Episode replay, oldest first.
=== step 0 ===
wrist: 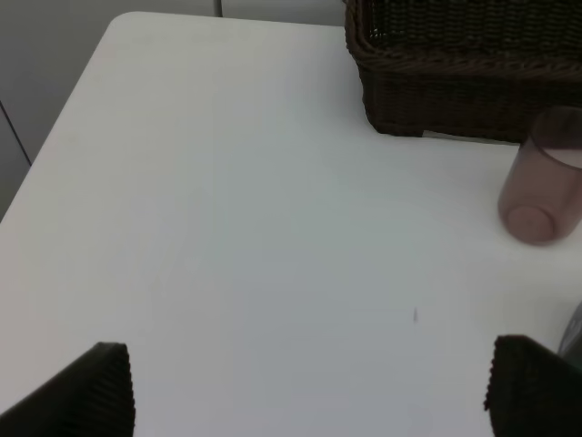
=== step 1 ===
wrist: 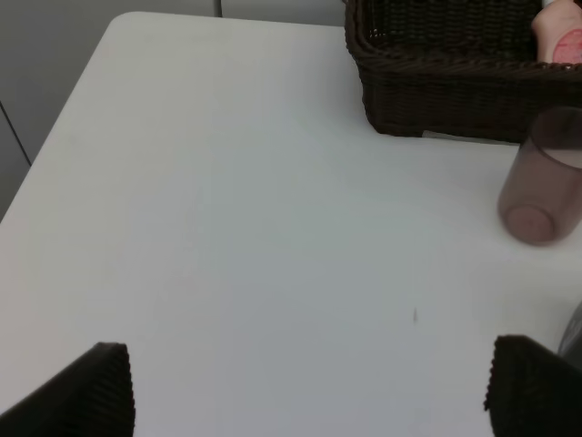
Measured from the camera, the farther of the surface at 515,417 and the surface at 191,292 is the surface at 191,292.
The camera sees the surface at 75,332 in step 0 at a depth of 400 mm.
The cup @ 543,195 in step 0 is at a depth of 413 mm.
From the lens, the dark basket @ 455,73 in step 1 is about 449 mm away.
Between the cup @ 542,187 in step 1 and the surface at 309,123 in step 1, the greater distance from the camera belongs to the surface at 309,123 in step 1.
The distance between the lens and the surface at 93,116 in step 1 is 540 mm.
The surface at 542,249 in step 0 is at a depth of 456 mm.
